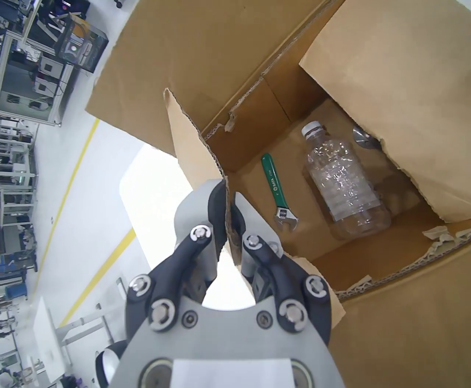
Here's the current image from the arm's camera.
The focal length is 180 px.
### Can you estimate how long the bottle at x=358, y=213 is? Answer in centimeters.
18.7 centimeters

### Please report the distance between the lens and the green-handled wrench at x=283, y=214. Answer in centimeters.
32.7 centimeters

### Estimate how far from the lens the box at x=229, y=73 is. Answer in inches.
7.4 inches

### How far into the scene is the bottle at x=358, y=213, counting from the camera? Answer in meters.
0.241 meters

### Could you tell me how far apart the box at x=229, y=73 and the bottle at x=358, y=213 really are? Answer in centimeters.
24.7 centimeters

